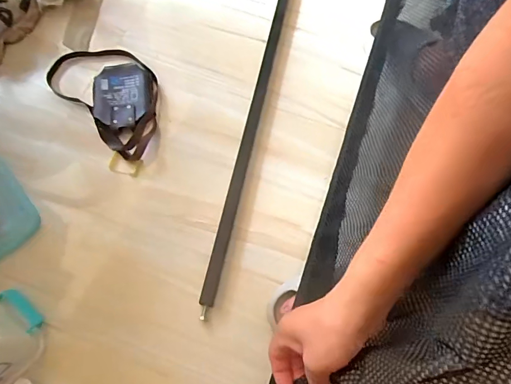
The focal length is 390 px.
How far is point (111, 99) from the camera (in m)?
0.68
